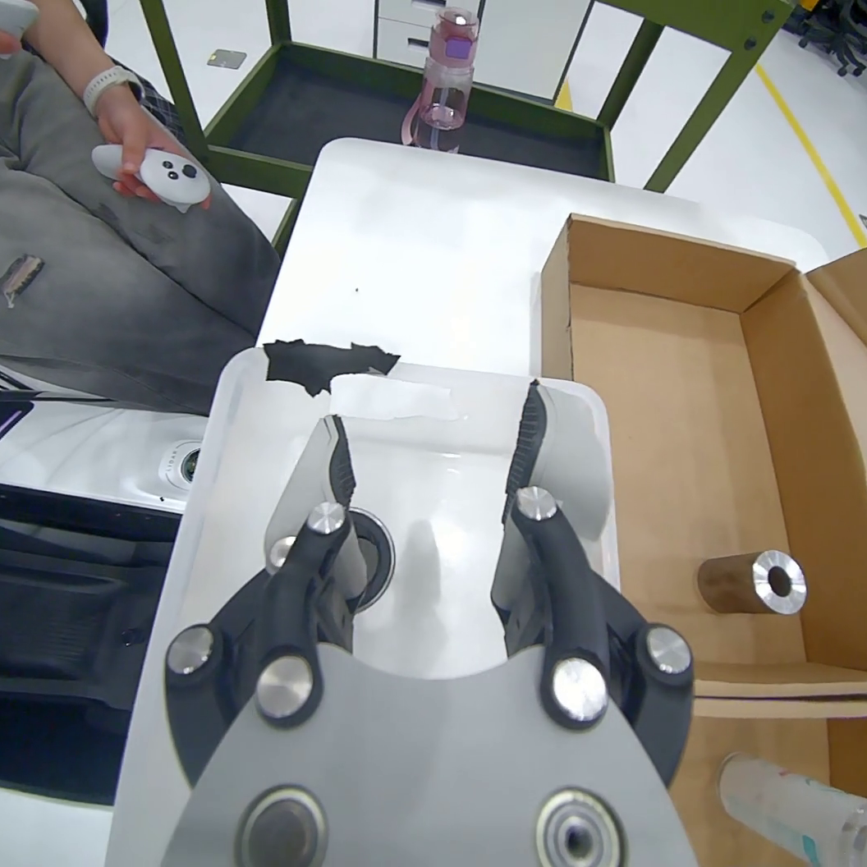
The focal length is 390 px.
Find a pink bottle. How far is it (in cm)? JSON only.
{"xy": [435, 118], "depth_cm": 62.4}
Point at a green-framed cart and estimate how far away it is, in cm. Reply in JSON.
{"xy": [304, 98], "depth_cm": 71.1}
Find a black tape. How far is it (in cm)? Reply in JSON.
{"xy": [311, 365], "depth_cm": 20.5}
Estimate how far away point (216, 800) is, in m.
0.05
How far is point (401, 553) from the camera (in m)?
0.27
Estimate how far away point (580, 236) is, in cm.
31.8
